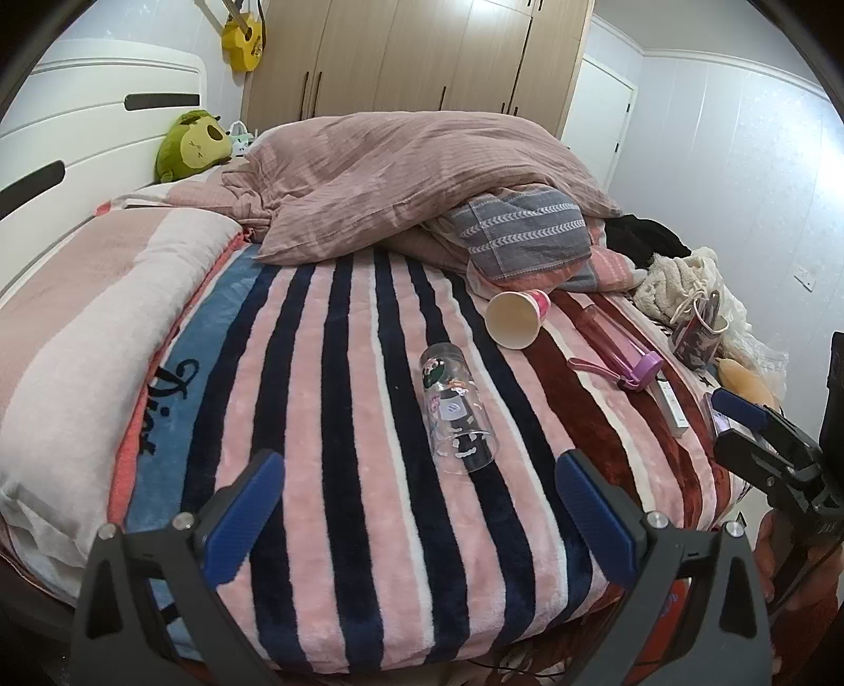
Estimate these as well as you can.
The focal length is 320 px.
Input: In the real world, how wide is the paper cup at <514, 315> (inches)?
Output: 3.2 in
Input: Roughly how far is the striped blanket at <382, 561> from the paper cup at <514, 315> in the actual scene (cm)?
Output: 34.9 cm
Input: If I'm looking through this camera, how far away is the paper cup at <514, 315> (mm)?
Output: 437 mm
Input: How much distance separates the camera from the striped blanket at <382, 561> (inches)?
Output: 8.5 in
